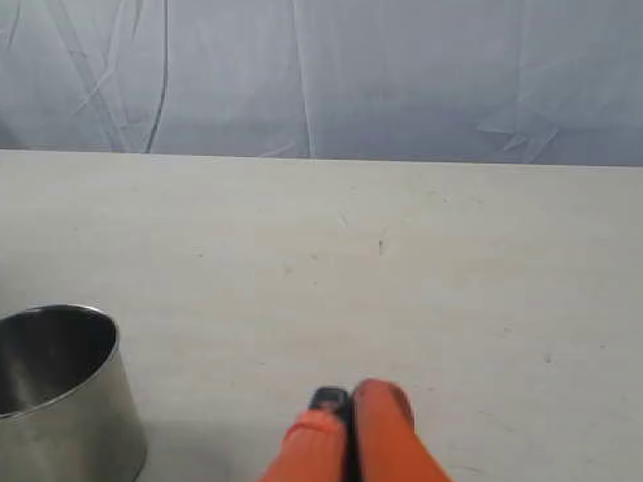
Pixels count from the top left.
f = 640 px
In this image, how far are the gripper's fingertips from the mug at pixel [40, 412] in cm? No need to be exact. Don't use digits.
twenty-one centimetres

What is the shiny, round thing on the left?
It is an open metal container, like a cup or pot.

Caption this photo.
Gripper over a pale table beside a metal container

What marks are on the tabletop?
It has a few small dark specks and faint scuffs.

